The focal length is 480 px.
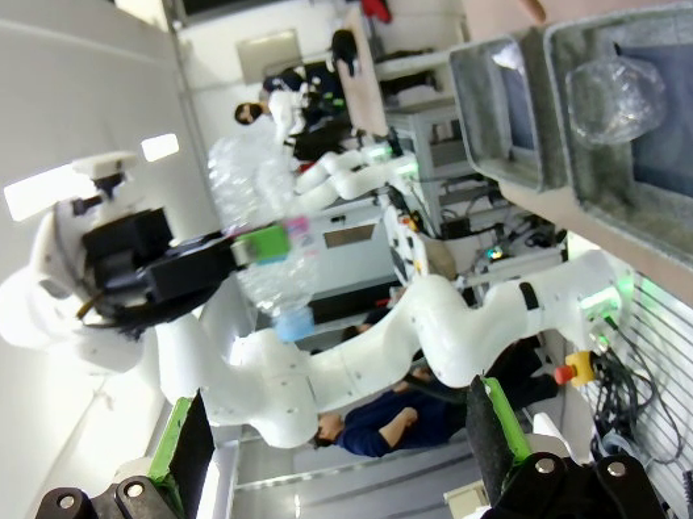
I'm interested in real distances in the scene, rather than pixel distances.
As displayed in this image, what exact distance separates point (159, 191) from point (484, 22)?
12.123 feet

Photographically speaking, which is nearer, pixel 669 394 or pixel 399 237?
pixel 669 394

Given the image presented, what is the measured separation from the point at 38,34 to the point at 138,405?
2388mm

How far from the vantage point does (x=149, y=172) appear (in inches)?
149.29

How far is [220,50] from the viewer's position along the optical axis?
5.50 meters

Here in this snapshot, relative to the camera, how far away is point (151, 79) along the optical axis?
14.529 feet

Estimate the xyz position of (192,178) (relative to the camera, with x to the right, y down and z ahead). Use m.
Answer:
(-1.685, -0.906, 5.060)

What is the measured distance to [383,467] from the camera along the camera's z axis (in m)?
3.91

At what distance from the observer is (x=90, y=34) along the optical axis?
305.9cm

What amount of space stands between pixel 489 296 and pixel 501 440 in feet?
2.56

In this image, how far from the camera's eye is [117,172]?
384 millimetres

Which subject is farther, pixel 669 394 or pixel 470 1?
pixel 470 1

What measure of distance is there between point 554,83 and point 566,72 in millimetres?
21

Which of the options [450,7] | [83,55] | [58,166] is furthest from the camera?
[83,55]

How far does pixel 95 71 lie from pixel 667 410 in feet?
12.54

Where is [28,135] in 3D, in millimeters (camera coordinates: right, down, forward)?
(-1695, -680, 2124)

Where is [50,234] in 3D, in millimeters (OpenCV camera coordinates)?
(-243, -22, 345)

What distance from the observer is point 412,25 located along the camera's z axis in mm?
3595

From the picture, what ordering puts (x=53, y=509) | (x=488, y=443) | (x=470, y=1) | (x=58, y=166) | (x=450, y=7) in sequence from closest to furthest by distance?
(x=53, y=509), (x=488, y=443), (x=470, y=1), (x=58, y=166), (x=450, y=7)

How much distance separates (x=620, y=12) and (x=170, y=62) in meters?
5.73

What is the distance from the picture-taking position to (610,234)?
1.937ft

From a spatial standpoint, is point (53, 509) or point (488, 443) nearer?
point (53, 509)

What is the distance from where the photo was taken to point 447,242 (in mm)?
2417
